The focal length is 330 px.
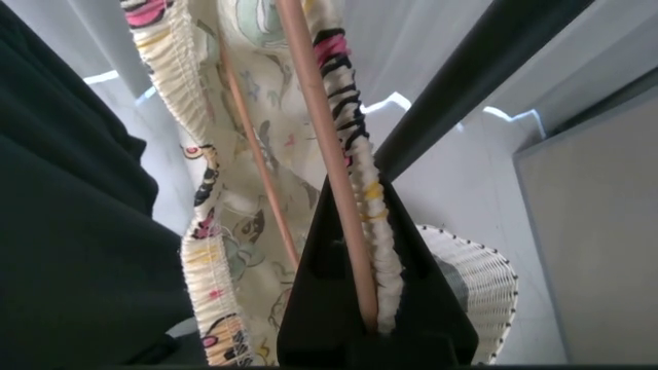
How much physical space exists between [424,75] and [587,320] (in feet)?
3.150

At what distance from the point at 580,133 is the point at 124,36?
143.7 cm

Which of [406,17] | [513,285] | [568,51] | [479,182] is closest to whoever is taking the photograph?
[513,285]

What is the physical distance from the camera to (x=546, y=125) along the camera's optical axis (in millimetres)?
1377

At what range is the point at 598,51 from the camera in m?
1.048

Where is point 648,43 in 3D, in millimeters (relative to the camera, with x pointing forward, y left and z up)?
(968, -951, 417)

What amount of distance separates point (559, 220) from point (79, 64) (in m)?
1.676

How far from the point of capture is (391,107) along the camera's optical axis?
4.248 ft

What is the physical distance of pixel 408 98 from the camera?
127.3 cm

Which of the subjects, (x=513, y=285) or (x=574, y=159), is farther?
(x=574, y=159)

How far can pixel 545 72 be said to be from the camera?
113.6cm

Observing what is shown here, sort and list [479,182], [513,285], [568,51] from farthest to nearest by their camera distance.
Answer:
[479,182]
[568,51]
[513,285]

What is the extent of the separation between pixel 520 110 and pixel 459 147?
342 millimetres

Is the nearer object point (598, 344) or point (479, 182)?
point (598, 344)

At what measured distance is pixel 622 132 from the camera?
3.212 feet

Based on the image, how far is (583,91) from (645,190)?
44.3cm

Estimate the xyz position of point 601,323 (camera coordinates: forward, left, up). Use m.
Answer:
(1.009, -0.851, -0.429)

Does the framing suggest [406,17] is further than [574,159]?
No

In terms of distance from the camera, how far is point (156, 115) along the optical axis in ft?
3.613

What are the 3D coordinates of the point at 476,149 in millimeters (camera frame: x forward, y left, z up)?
(1327, -601, 142)

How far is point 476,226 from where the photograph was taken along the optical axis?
1.229 m

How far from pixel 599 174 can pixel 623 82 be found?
1.038ft

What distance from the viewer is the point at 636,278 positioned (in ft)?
3.049
